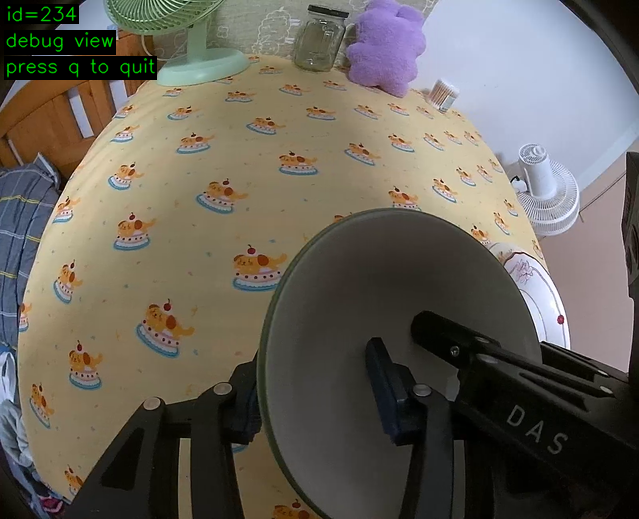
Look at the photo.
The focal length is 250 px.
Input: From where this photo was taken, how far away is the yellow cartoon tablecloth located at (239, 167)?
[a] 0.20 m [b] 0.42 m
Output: [a]
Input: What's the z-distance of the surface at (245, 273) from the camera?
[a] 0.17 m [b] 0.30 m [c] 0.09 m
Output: [a]
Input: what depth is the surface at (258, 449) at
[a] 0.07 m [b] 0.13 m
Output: [b]
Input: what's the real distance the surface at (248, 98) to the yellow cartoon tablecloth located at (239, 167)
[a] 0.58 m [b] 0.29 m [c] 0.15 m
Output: [c]
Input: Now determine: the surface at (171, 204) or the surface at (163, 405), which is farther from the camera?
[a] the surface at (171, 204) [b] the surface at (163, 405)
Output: [a]
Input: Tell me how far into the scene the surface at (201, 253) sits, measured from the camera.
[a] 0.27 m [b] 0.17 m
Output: [b]
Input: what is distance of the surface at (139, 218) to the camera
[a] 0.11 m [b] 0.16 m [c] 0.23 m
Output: [b]
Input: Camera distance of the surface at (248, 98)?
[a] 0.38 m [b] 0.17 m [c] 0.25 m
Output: [c]
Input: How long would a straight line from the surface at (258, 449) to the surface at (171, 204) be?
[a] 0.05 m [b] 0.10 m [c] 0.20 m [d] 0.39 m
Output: [c]
